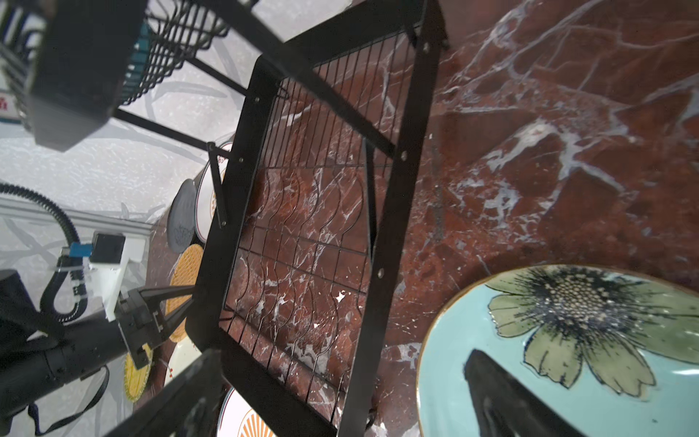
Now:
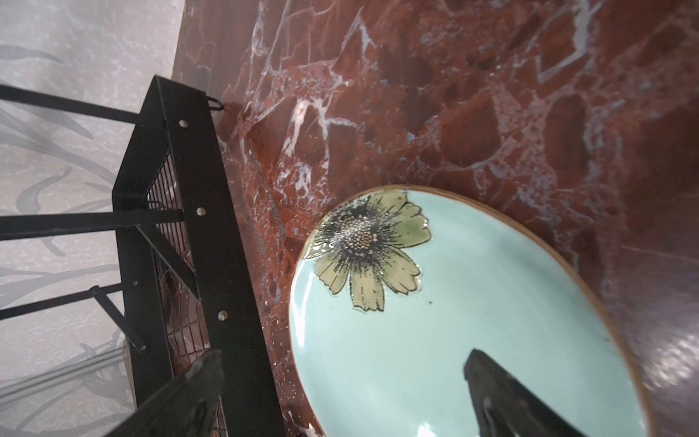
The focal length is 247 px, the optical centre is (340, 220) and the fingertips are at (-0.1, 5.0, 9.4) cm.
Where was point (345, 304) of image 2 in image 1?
[511, 352]
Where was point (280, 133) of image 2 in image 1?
[489, 139]
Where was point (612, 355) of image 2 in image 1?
out of view
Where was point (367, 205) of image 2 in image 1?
[627, 286]
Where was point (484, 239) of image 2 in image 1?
out of view
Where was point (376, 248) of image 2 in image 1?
[596, 328]
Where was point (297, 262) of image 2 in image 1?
[468, 282]
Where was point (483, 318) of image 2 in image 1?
out of view
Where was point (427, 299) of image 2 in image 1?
[651, 415]
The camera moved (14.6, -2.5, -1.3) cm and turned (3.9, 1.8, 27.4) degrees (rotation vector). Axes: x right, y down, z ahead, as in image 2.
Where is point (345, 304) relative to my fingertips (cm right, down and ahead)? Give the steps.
Same point in image 1: (511, 352)
Lens distortion: small
Without the rotation = (511, 352) rotated by (-3.9, -1.8, -27.4) degrees = (549, 277)
Disparity in x = 549 - 345 = 204 px
Pixels from centre = 549 - 340 = 209 px
Depth = (focal length * move right - pixels from centre * move ahead) / disparity = (247 * 14.6 - 209 * (-1.3)) / 204 = (3606.2 - (-271.7)) / 204 = 3877.9 / 204 = 19.0 cm
Right of the camera ~ 0.4 cm
Down from the camera ~ 6.1 cm
Offset = (right, down, depth) - fingertips = (0.4, 6.1, 19.0) - (-0.1, 5.0, 9.4) = (0.5, 1.1, 9.6) cm
Would closing now pinch that exact spot? no
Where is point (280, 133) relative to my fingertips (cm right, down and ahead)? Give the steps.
Same point in image 1: (489, 139)
Lens distortion: small
Without the rotation = (489, 139) rotated by (-3.9, -1.8, -27.4) degrees = (428, 103)
Disparity in x = 428 - 280 = 148 px
Pixels from centre = 428 - 340 = 88 px
Depth = (focal length * move right - pixels from centre * move ahead) / disparity = (247 * 14.6 - 88 * (-1.3)) / 148 = (3606.2 - (-114.4)) / 148 = 3720.6 / 148 = 25.1 cm
Right of the camera ~ -6.1 cm
Down from the camera ~ -8.3 cm
Offset = (right, down, depth) - fingertips = (-6.1, -8.3, 25.1) - (-0.1, 5.0, 9.4) = (-6.0, -13.3, 15.7) cm
Would closing now pinch that exact spot? no
